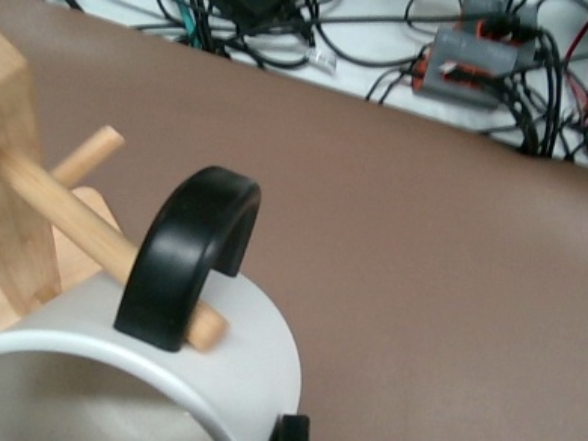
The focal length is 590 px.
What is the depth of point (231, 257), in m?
0.172
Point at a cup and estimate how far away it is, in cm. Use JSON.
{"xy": [62, 396], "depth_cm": 19.0}
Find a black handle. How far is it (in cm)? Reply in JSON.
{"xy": [199, 233], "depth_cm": 12.6}
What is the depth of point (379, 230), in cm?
54.6
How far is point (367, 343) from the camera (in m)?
0.513
